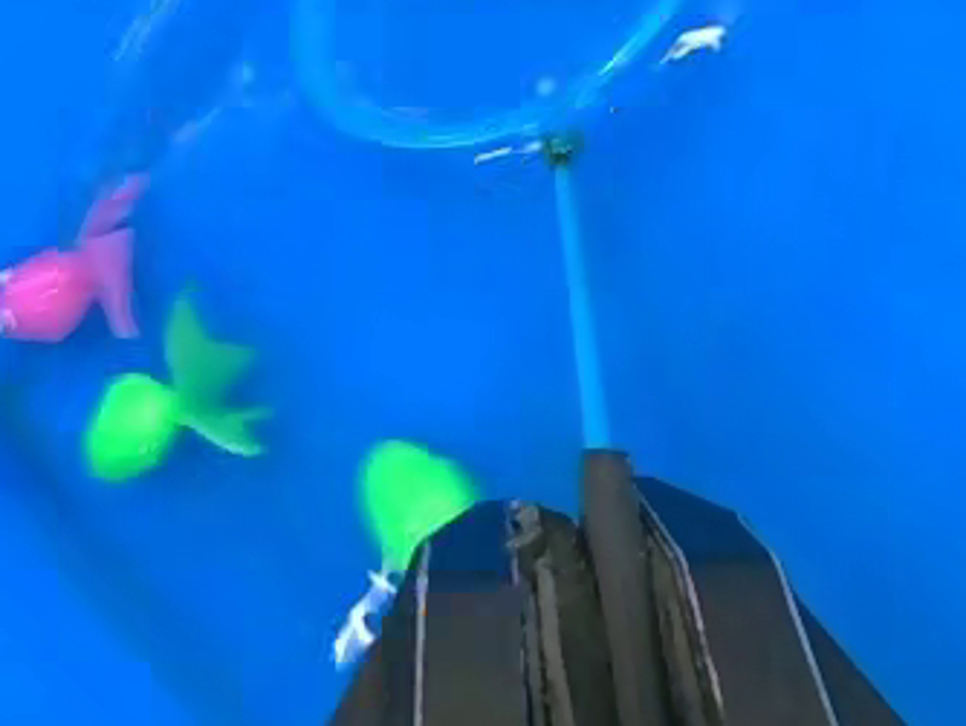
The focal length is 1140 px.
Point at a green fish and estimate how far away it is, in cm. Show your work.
Location: (146, 415)
Opposite edges: (143, 472), (242, 347)
Size in pixels = sqrt((242 - 143)**2 + (472 - 347)**2) = 159 px
Physical size ~ 2.9 cm
Depth = focal length * physical size / size in pixels = 1140 * 2.9 / 159 = 20.8 cm
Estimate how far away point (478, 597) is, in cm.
7.1
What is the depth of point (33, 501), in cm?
20.8
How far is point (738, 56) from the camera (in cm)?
16.0
